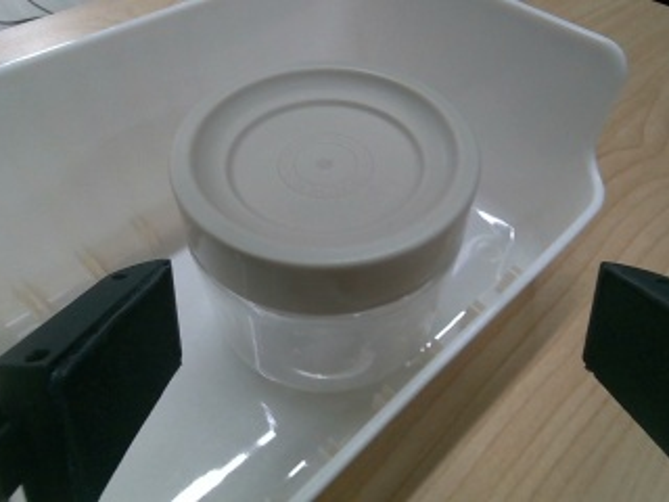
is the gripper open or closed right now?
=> the gripper is open, with its two fingers spread well apart.
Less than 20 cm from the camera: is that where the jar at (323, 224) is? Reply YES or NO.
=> YES
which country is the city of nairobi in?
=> kenya
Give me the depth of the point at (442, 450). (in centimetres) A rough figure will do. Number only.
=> 16
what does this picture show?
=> a clear round container with a light grey lid sits in a white plastic bin on a wood-grain surface, with two black gripper fingers at the edges.
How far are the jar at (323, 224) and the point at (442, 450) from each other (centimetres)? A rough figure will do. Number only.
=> 10
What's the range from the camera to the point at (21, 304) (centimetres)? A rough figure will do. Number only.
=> 18
